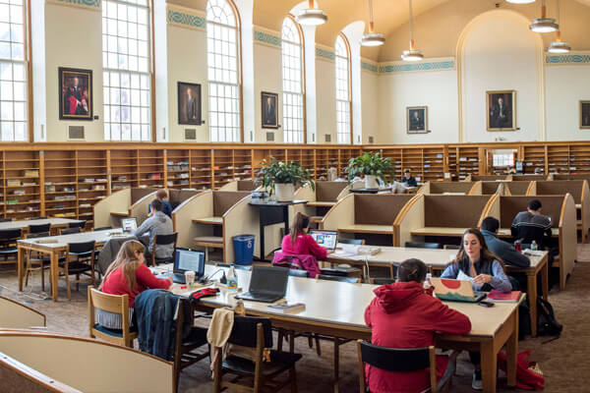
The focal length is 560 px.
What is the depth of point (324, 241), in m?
6.227
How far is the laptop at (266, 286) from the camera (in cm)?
419.5
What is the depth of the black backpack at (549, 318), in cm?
528.9
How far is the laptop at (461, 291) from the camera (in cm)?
384.2
